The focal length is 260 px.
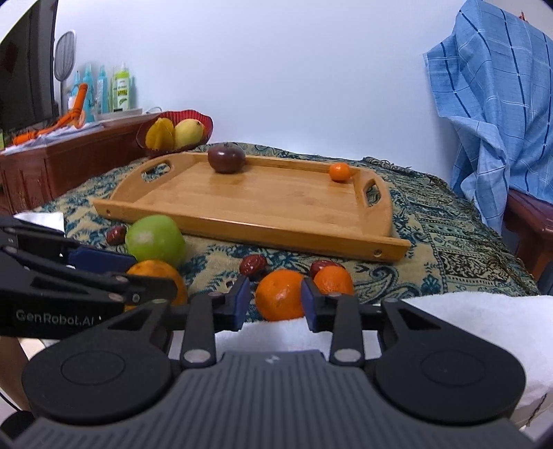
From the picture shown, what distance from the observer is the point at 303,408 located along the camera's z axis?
0.040 metres

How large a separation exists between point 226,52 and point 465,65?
77.0cm

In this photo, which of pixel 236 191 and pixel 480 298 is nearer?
pixel 480 298

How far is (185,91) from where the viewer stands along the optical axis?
0.806m

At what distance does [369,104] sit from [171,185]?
623mm

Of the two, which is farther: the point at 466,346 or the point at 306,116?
the point at 306,116

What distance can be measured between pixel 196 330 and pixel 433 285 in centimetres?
22.8

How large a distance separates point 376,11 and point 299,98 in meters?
0.402

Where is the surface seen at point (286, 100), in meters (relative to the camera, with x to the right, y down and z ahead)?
(0.034, -0.378, 0.750)

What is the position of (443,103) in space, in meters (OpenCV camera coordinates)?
(0.485, -0.338, 0.571)

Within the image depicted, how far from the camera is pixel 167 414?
36 mm

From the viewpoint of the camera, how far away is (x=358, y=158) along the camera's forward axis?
2.529 ft

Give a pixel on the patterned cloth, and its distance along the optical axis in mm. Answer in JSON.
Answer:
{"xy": [449, 249], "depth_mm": 266}

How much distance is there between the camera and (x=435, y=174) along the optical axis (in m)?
0.723

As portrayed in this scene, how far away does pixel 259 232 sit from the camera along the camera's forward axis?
9.85 inches

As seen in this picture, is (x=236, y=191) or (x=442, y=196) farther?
(x=442, y=196)

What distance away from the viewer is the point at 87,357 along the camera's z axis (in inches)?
1.78

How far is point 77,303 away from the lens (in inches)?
2.83
